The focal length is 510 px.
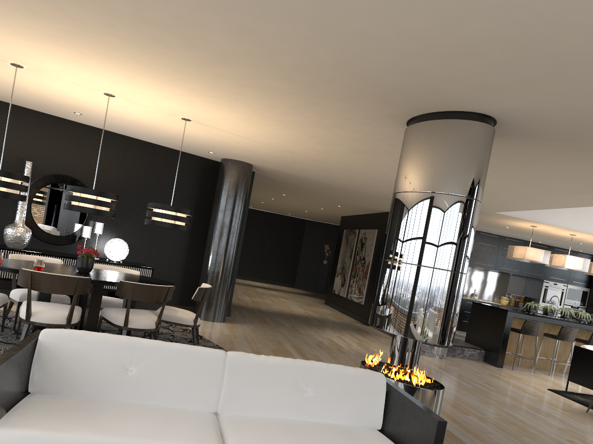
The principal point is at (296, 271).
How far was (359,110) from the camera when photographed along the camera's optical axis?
4.47 metres

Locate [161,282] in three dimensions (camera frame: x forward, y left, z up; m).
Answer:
(6.08, 1.60, -0.14)

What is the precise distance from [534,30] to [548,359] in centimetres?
866

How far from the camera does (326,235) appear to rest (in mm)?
19901

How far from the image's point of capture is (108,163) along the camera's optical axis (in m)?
7.96

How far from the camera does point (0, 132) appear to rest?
710 cm

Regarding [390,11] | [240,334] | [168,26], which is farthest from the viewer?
[240,334]

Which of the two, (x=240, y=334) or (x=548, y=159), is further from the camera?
(x=240, y=334)

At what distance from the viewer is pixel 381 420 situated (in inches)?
117

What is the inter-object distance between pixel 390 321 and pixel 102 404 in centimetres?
246

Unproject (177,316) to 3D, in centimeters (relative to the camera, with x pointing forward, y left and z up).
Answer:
(607, 141, -54)

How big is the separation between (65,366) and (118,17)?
2.32m

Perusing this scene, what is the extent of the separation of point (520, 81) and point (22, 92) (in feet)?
18.9

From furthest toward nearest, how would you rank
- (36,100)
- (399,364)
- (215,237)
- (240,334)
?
(215,237), (240,334), (36,100), (399,364)

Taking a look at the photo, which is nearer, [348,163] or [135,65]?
[135,65]

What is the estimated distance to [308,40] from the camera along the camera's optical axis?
3207 millimetres

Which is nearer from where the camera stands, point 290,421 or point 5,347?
point 290,421

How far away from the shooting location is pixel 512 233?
39.0 ft

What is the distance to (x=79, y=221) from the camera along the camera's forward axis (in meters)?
7.81

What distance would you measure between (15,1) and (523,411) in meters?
6.45

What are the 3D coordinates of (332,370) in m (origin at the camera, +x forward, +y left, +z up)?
(2.96, -0.21, -0.58)

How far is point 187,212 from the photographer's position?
6002 millimetres

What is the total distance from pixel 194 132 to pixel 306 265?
13.4m
